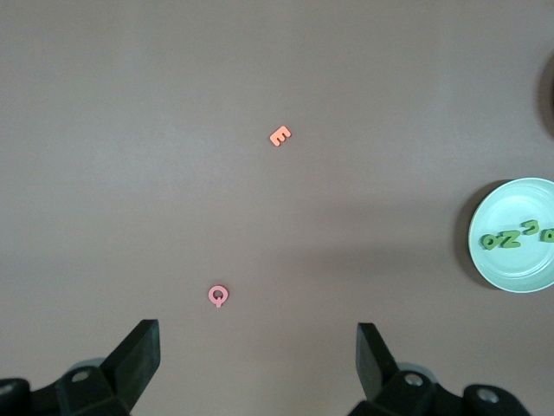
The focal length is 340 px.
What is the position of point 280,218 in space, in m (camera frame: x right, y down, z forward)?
(0.002, 0.012, 0.576)

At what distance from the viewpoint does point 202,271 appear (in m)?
0.582

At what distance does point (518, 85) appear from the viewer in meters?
0.565

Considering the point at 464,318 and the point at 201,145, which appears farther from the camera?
the point at 464,318

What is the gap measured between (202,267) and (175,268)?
0.048 meters

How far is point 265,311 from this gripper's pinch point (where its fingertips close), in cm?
44.3

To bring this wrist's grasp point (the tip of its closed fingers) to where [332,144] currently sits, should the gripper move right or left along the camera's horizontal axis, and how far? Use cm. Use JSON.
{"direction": "right", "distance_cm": 10.0}

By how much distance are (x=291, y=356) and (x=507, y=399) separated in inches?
21.65

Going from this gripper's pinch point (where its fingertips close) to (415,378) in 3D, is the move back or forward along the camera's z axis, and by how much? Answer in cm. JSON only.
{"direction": "back", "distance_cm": 6.0}

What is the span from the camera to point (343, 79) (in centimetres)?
55.6

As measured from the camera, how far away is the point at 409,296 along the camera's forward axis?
597 mm

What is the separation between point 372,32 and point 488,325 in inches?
21.84

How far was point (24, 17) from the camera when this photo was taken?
0.533 m

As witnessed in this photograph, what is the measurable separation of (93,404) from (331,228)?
20.16 inches

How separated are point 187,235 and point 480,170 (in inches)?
20.44

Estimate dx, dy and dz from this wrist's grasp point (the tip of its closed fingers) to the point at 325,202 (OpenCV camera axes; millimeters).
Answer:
(89, -78, 411)

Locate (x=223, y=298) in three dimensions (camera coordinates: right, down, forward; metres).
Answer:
(-0.097, 0.151, 0.582)

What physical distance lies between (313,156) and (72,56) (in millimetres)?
427

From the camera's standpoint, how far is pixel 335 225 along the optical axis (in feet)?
1.903

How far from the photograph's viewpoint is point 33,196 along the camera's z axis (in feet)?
1.841

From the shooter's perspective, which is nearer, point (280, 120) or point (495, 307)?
point (280, 120)

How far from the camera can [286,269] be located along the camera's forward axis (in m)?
0.585

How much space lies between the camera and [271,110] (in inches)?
21.97

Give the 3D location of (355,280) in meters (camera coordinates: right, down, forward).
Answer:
(0.133, 0.121, 0.591)

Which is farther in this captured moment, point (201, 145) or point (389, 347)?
point (389, 347)
